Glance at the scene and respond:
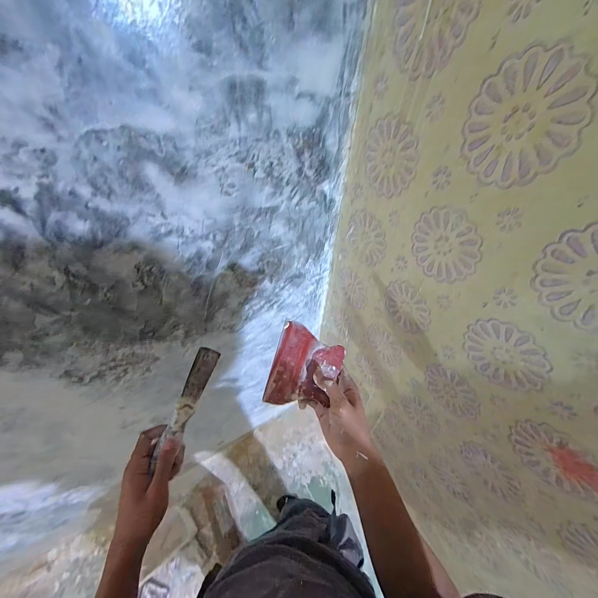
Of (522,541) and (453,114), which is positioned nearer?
(453,114)

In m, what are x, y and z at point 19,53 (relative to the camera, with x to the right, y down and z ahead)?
(-0.233, -0.204, 0.224)

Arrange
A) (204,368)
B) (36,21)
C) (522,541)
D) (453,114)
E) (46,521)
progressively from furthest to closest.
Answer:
(46,521) → (522,541) → (204,368) → (453,114) → (36,21)

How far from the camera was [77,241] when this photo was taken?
35.2 centimetres

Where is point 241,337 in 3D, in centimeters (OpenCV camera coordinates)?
(-15.6, 10.3, 72.8)

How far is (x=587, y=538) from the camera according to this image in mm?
365

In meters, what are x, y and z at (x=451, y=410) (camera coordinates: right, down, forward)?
(0.291, 0.213, 0.513)

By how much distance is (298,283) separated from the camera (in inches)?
26.59

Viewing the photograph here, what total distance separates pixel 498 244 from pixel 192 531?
1243 millimetres

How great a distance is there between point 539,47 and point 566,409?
0.37 metres

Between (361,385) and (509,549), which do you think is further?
(361,385)

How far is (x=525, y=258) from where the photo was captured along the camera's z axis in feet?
0.96

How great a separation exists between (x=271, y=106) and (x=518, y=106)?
0.27 metres

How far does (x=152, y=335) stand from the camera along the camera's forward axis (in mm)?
549

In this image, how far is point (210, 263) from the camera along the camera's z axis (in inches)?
19.48

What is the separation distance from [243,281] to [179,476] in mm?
1253

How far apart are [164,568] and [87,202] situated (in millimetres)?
1182

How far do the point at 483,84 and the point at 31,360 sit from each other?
0.72m

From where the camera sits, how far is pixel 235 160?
14.91 inches

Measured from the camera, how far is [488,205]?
1.008ft

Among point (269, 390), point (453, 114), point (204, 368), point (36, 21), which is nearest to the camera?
point (36, 21)

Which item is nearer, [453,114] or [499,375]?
[453,114]

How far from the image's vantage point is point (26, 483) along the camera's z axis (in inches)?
29.53
